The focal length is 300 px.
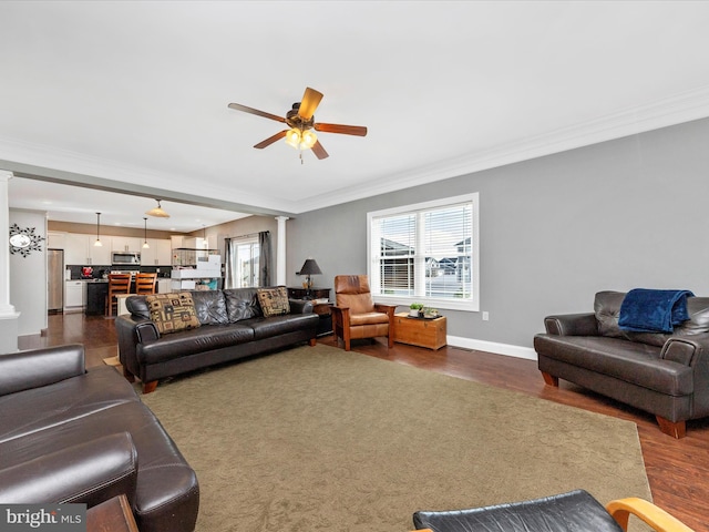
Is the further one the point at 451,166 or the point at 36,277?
the point at 36,277

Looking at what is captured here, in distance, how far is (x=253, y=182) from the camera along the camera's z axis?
5.08 m

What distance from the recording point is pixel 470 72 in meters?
2.33

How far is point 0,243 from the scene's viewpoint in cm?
350

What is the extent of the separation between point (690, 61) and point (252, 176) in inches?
192

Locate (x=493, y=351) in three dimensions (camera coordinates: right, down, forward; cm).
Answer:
(180, 111, 388)

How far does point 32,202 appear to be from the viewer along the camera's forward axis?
6.16 meters

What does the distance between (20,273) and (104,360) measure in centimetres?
394

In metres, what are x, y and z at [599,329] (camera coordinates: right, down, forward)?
(2.35, 0.61, 2.88)

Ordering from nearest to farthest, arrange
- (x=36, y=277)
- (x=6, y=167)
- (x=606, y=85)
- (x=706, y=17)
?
1. (x=706, y=17)
2. (x=606, y=85)
3. (x=6, y=167)
4. (x=36, y=277)

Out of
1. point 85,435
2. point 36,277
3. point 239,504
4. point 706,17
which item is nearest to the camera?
point 85,435

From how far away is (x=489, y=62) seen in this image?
2219mm

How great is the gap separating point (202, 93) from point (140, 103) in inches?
25.5

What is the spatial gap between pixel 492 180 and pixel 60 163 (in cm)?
550

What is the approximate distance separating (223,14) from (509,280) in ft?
12.4

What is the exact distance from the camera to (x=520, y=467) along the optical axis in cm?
169

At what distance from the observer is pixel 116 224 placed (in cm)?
911

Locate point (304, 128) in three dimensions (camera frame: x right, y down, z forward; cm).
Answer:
(-44, -120, 262)

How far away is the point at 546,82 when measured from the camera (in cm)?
247

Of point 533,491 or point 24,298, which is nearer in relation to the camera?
point 533,491

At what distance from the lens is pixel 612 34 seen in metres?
1.98

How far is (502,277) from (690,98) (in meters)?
2.30

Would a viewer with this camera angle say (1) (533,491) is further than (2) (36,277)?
No
